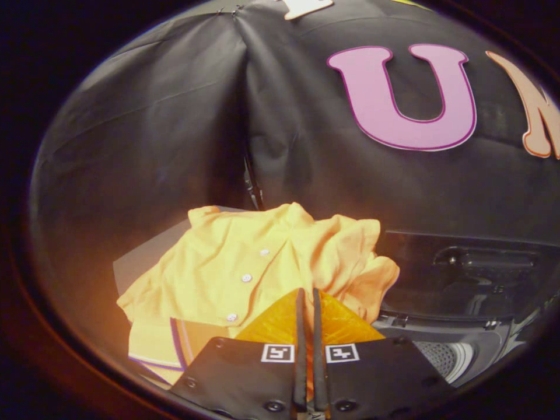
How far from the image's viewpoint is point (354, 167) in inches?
16.96

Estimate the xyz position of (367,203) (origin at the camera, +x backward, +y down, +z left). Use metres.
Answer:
(-0.456, -0.020, -0.225)

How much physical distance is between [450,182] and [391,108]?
0.217 m

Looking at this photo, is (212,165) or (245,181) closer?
(212,165)

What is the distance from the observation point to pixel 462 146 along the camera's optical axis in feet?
0.702

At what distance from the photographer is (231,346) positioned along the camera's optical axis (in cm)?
5.8

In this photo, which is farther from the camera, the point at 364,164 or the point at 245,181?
the point at 245,181

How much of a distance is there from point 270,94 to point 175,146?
28.1 cm

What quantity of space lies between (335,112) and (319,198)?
0.938 ft

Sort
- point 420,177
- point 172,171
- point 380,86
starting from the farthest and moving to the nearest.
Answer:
point 172,171 > point 420,177 > point 380,86

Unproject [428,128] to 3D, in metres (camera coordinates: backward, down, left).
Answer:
(-0.252, -0.188, -0.272)

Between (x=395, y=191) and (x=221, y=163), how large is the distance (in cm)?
44.0

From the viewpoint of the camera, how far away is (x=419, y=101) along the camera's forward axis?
234 mm

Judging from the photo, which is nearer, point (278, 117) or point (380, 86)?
point (380, 86)

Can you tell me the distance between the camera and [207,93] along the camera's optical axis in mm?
367

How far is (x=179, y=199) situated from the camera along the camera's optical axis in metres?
0.417

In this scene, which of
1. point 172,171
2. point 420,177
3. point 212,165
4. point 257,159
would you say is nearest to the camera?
point 420,177

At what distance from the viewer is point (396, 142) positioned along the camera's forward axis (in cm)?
32.2

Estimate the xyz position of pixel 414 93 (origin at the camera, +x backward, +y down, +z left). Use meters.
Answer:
(-0.228, -0.267, -0.238)

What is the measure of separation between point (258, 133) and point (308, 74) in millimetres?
232

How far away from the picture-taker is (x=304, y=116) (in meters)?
0.433

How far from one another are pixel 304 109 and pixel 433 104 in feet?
1.003

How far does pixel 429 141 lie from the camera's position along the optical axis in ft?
0.873
